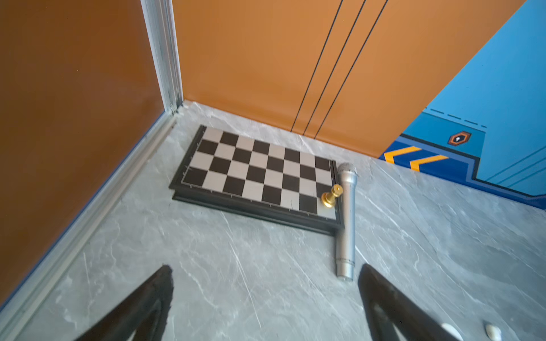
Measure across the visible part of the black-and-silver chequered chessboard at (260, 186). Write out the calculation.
Real size ~ 15.5 cm
Endpoints: (253, 217), (270, 143)
Size in pixels = sqrt((270 - 253)**2 + (217 - 143)**2) = 76 px
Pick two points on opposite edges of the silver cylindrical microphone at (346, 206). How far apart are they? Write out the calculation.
Real size ~ 22.4 cm
Endpoints: (345, 279), (347, 162)
Size in pixels = sqrt((347 - 345)**2 + (279 - 162)**2) = 117 px
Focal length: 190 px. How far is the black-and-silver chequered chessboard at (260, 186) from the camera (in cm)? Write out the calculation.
Distance from the camera = focal length * real size / size in pixels = 190 * 15.5 / 76 = 38.8 cm
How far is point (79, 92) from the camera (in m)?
0.282
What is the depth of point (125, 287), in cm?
26.3
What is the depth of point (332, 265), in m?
0.340
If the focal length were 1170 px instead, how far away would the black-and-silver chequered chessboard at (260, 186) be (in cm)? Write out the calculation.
Distance from the camera = focal length * real size / size in pixels = 1170 * 15.5 / 76 = 238.6 cm
